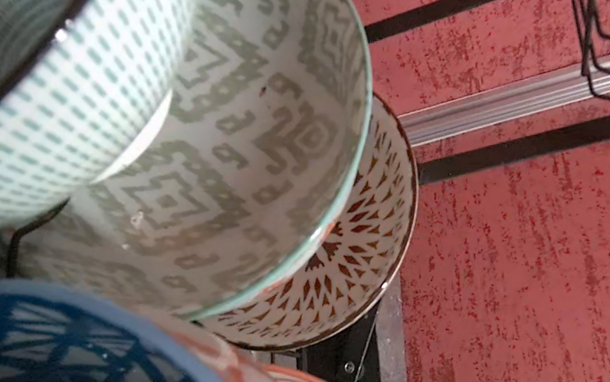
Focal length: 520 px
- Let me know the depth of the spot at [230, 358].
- 0.080 m.
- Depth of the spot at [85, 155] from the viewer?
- 0.090 m.
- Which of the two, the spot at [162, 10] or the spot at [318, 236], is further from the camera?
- The spot at [318, 236].
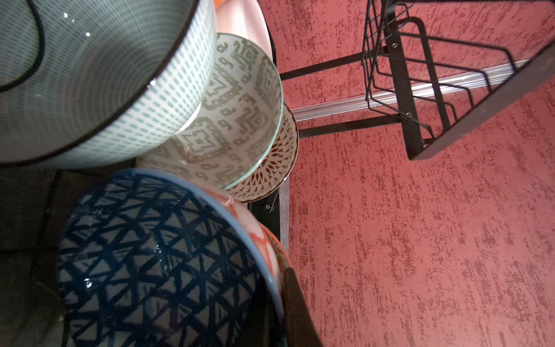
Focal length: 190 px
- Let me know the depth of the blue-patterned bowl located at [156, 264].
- 0.124 m.
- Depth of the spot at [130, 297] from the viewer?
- 0.115 m.
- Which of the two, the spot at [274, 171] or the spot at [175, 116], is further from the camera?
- The spot at [274, 171].
